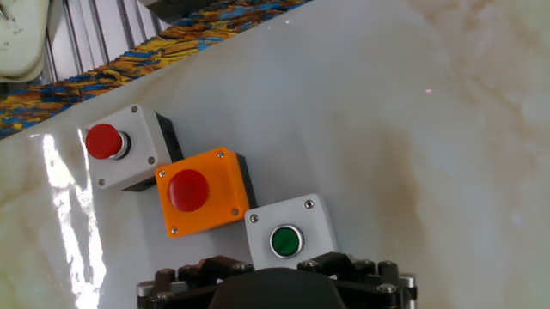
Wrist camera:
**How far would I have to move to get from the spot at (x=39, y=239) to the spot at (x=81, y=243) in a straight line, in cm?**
6.4 centimeters.

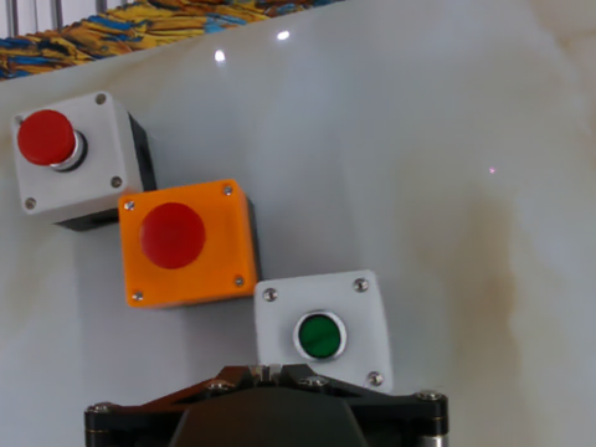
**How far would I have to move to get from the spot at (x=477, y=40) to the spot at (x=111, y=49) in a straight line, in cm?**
28.5 centimeters.

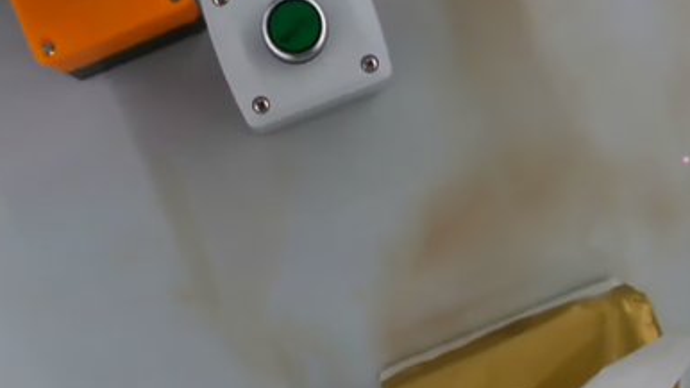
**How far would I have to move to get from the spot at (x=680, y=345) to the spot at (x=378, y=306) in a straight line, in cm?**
15.1 centimeters.

